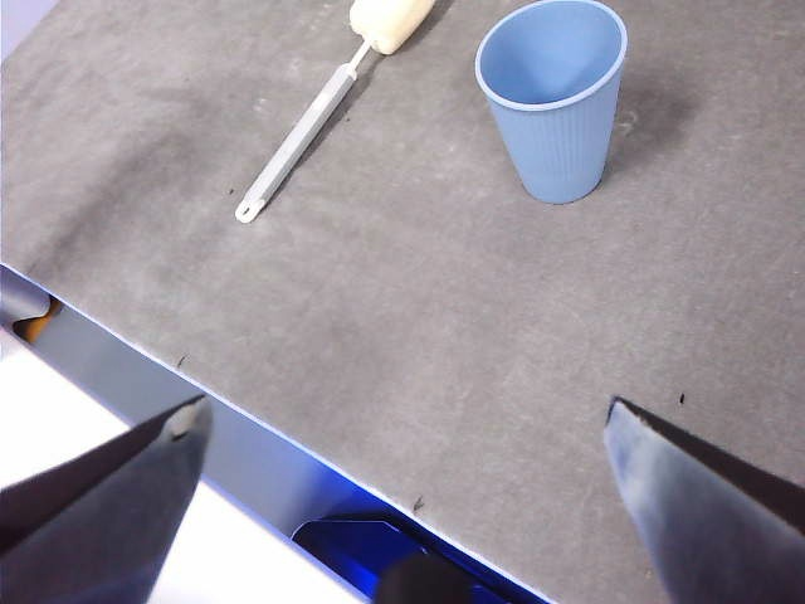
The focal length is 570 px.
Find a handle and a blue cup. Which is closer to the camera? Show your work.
Handle: pixel (255, 200), depth: about 47.9 cm
Blue cup: pixel (549, 63), depth: about 35.8 cm
Depths: 35.8 < 47.9
Answer: blue cup
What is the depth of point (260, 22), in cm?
59.7
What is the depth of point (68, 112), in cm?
63.3
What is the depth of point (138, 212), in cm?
52.4
